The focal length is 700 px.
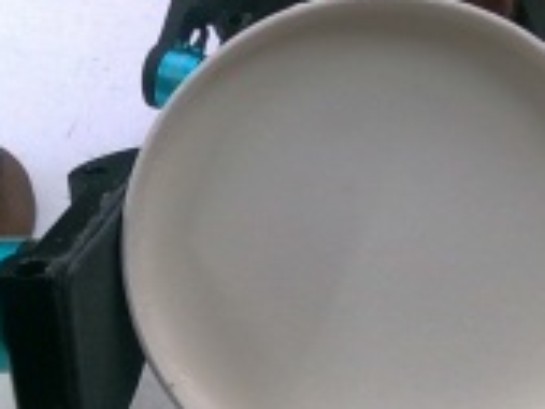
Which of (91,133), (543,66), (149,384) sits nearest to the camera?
(543,66)

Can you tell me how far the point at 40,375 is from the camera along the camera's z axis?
0.077m

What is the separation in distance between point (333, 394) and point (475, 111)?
3.8 cm

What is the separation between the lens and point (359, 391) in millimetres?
82

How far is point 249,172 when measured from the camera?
8.5 cm

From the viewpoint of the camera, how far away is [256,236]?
8.4cm

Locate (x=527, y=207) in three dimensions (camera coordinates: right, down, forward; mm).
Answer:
(31, 0, 84)

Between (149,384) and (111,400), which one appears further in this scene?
(149,384)

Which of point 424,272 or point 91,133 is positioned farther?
point 91,133

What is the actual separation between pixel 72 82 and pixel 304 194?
0.354 m

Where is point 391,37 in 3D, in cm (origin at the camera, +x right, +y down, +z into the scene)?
(1.4, -2.0, 8.3)

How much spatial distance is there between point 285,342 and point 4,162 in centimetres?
29.5

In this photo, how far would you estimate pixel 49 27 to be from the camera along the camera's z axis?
444mm

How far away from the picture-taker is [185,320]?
0.084m

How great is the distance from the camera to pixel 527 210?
0.084 meters

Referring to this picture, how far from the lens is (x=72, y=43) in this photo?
0.434 m

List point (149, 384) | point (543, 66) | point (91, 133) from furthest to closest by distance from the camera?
1. point (91, 133)
2. point (149, 384)
3. point (543, 66)

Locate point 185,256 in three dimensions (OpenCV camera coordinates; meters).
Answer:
(-0.010, 0.006, 0.085)

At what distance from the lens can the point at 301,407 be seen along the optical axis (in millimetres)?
83
